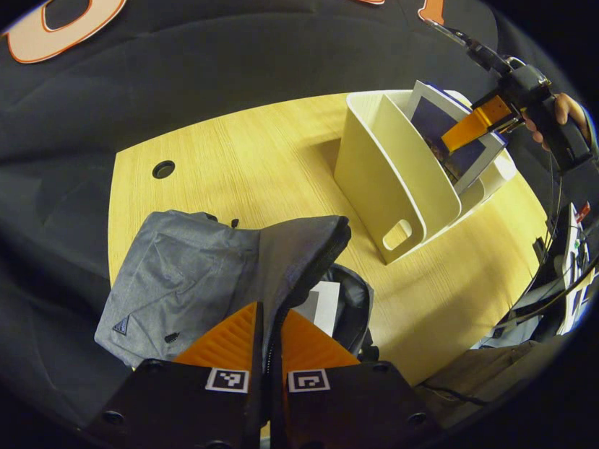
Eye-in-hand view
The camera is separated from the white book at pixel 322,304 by 12 in.
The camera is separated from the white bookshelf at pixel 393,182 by 11 in.
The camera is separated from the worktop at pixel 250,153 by 19 in.
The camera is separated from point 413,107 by 12 in.
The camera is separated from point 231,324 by 4 in.
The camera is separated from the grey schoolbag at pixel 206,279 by 12 in.
